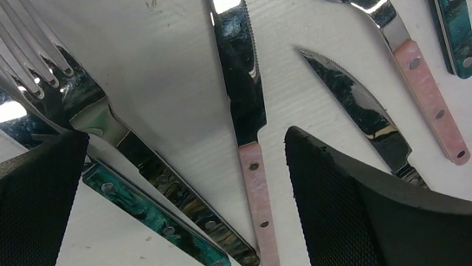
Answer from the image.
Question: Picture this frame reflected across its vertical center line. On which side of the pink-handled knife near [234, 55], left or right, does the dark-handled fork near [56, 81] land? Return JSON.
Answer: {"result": "right"}

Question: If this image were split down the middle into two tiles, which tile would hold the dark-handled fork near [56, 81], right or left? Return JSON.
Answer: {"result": "left"}

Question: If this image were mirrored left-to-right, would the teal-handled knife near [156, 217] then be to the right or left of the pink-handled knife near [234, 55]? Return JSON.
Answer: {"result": "right"}

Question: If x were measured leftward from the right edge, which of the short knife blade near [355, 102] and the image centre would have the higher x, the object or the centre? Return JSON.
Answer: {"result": "the centre"}

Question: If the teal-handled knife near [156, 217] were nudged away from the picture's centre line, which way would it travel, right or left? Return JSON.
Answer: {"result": "left"}

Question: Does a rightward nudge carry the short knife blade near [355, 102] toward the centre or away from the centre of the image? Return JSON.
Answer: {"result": "away from the centre"}

